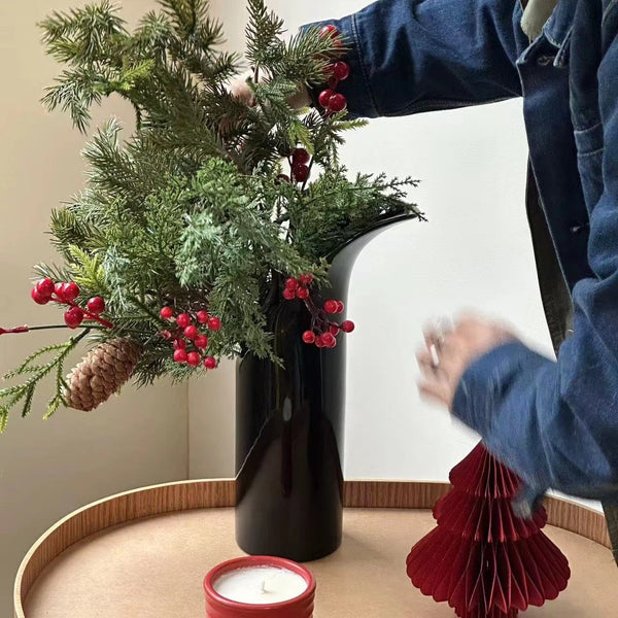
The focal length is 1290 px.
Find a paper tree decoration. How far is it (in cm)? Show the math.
Position in the image: (487, 547)
Endpoints: (458, 465), (512, 617)
Span in the image = √((512 - 458)² + (617 - 465)²) = 161 px
Real span ≈ 13.0 cm
Distance from the camera = focal length · real span / span in the image = 1290 · 13.0 / 161 = 104.2 cm
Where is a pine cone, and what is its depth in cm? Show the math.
Position in the image: (101, 373)
Endpoints: (68, 406), (135, 342)
Span in the image = √((135 - 68)² + (406 - 342)²) = 93 px
Real span ≈ 7.2 cm
Distance from the camera = focal length · real span / span in the image = 1290 · 7.2 / 93 = 99.9 cm
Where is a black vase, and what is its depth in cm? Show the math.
Position in the image: (295, 432)
Endpoints: (276, 555), (347, 243)
Span in the image = √((347 - 276)² + (555 - 243)²) = 320 px
Real span ≈ 27.4 cm
Distance from the camera = focal length · real span / span in the image = 1290 · 27.4 / 320 = 110.5 cm
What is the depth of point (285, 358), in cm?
108.4
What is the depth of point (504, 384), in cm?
87.3
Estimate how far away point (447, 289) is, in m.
1.427
